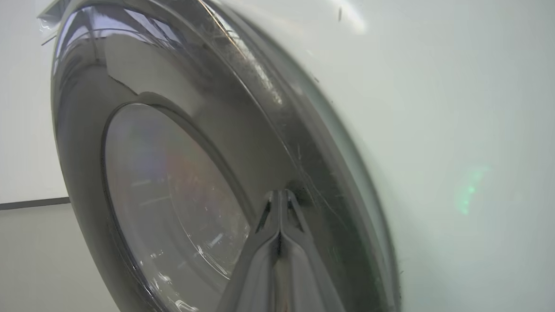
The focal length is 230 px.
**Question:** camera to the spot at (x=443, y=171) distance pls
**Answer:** about 10.7 centimetres

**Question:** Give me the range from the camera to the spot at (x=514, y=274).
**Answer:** about 10.2 centimetres

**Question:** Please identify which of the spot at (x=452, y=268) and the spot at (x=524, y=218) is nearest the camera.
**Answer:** the spot at (x=524, y=218)

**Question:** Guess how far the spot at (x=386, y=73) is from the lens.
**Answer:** about 10.9 centimetres

